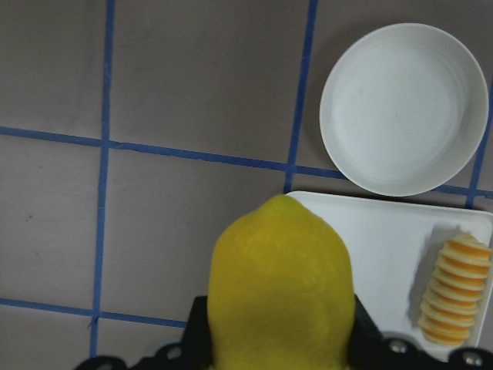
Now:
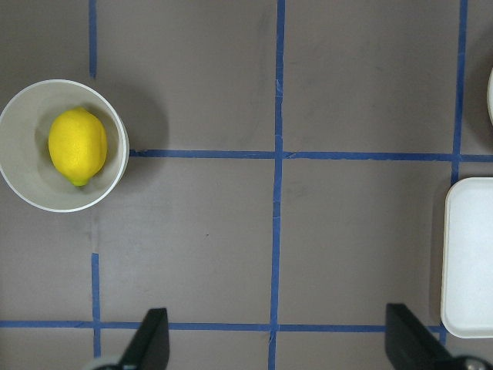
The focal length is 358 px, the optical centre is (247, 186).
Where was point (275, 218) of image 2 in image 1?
[99, 208]
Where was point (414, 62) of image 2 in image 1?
[254, 61]
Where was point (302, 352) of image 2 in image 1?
[123, 340]
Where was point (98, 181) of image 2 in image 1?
out of view
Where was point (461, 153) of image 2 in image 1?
[296, 163]
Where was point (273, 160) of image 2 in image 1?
[98, 148]
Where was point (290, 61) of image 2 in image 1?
[119, 44]
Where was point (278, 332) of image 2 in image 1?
[100, 319]
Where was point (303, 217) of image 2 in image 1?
[128, 210]
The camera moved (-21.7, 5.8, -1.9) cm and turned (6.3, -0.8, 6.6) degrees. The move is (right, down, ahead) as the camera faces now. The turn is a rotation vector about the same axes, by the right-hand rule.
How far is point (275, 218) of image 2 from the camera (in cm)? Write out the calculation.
In image 1: (99, 208)
Lens distortion: small
With the camera's turn undone = (99, 208) rotated by (-6.3, 0.8, -6.6) degrees = (108, 264)
Shift in x = 108 − 275 = -167 px
Pixels from centre = 108 − 247 = -139 px
Depth = (focal length × move right − pixels from centre × move ahead) / shift = (358 × (-21.7) − (-139) × (-1.9)) / (-167) = (-7768.6 − 264.1) / (-167) = -8032.7 / (-167) = 48.1 cm
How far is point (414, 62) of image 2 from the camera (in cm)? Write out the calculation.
In image 1: (254, 61)
Lens distortion: small
With the camera's turn undone = (254, 61) rotated by (-6.3, 0.8, -6.6) degrees = (247, 103)
Shift in x = 247 − 414 = -167 px
Pixels from centre = 247 − 247 = 0 px
Depth = (focal length × move right − pixels from centre × move ahead) / shift = (358 × (-21.7) − 0 × (-1.9)) / (-167) = (-7768.6 − 0) / (-167) = -7768.6 / (-167) = 46.5 cm
